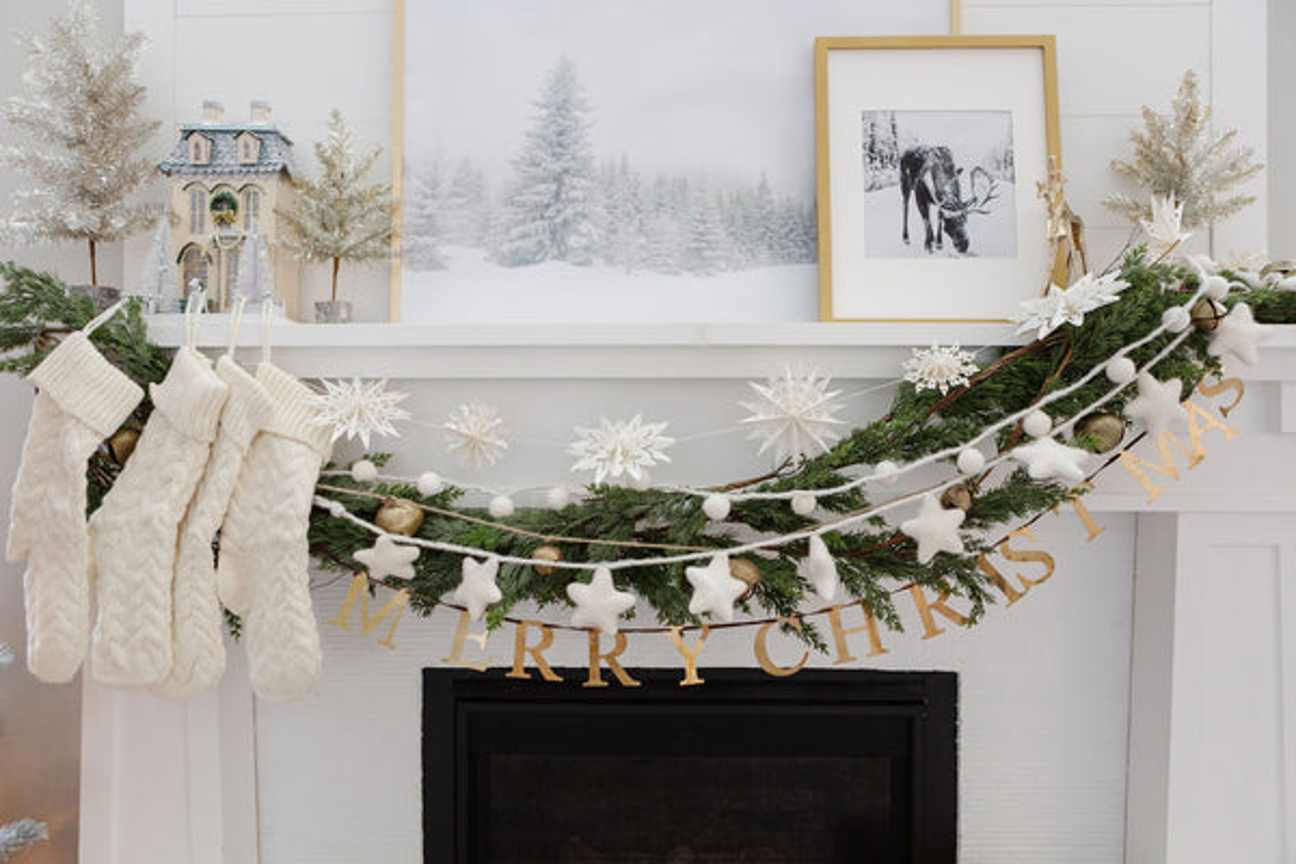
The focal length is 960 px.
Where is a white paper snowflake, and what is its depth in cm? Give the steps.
Position in the image: (1068, 303)
Opposite edges: (1018, 327), (1124, 281)
Span in pixels = √((1124 - 1018)² + (327 - 281)²) = 116 px
Physical span ≈ 16.2 cm
Depth = focal length × physical span / span in pixels = 960 × 16.2 / 116 = 134.1 cm
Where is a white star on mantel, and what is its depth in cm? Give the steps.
Position in the image: (1050, 461)
Opposite edges: (1009, 452), (1083, 467)
Span in pixels = √((1083 - 1009)² + (467 - 452)²) = 76 px
Physical span ≈ 10.3 cm
Depth = focal length × physical span / span in pixels = 960 × 10.3 / 76 = 130.1 cm
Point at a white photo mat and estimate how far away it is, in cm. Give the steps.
Position in the image: (932, 93)
Opposite edges: (910, 318), (951, 37)
Span in pixels = √((951 - 910)² + (318 - 37)²) = 284 px
Physical span ≈ 48.2 cm
Depth = focal length × physical span / span in pixels = 960 × 48.2 / 284 = 162.9 cm
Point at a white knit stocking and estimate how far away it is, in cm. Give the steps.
Position in the image: (275, 541)
Opposite edges: (271, 700), (279, 372)
Span in pixels = √((279 - 271)² + (700 - 372)²) = 328 px
Physical span ≈ 48.0 cm
Depth = focal length × physical span / span in pixels = 960 × 48.0 / 328 = 140.5 cm
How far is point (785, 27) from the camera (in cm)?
169.8
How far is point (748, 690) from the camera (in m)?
1.684
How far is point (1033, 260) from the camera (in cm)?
161.3
